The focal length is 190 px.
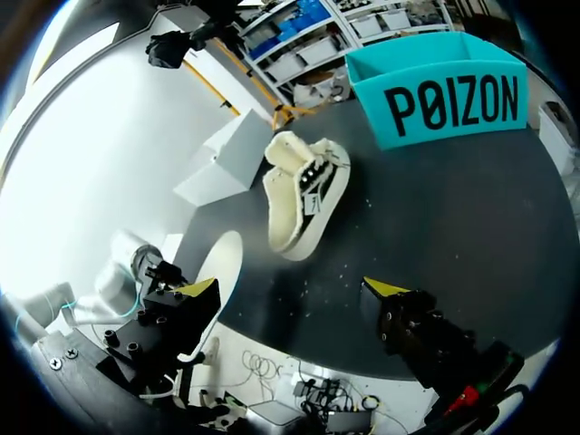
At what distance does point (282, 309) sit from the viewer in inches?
11.72

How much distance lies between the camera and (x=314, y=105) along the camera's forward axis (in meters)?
2.191

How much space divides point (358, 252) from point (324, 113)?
483 mm

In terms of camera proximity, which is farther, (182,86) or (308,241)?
(182,86)

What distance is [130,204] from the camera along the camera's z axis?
1.135m

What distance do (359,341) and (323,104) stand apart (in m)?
2.385

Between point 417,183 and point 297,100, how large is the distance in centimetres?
255.6

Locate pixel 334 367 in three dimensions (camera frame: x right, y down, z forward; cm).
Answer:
(6.0, 20.9, 19.7)

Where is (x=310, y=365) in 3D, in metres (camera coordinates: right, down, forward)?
(0.095, 0.752, 0.740)

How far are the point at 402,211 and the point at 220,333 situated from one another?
161.4 centimetres

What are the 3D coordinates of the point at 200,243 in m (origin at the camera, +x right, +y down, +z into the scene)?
(-0.309, 0.095, 0.600)

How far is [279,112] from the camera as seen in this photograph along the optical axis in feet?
6.942

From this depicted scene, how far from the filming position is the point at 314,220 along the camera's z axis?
1.035 ft

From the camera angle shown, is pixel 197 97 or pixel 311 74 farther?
pixel 311 74

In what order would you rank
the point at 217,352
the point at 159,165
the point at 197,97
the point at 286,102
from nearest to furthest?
the point at 217,352 < the point at 159,165 < the point at 197,97 < the point at 286,102

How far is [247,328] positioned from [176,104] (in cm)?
200.6

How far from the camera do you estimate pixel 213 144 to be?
809 millimetres

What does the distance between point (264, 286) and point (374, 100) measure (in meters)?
0.390

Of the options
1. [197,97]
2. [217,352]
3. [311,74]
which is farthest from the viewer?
[311,74]

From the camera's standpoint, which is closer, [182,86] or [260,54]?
[182,86]

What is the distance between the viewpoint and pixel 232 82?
70.41 inches

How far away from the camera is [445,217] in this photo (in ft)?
0.692

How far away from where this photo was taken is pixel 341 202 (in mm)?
344
